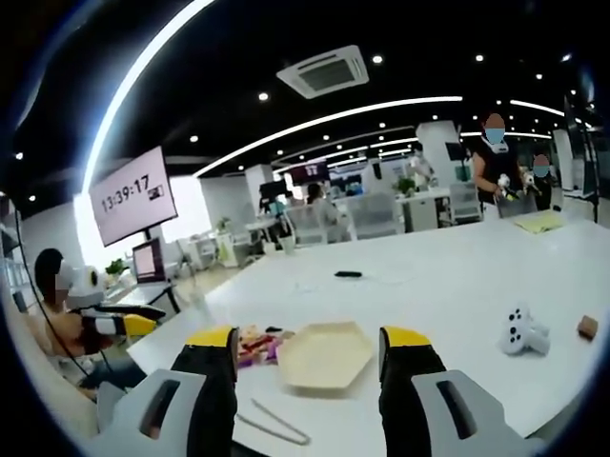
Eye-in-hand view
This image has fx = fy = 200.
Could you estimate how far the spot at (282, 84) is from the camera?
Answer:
2.32 m
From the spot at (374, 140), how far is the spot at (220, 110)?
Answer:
4.14 m
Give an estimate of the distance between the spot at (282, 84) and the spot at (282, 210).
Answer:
2.60 m
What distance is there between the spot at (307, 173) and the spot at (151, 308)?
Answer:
3.00 m
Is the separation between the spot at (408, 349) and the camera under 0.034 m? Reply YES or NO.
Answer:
NO
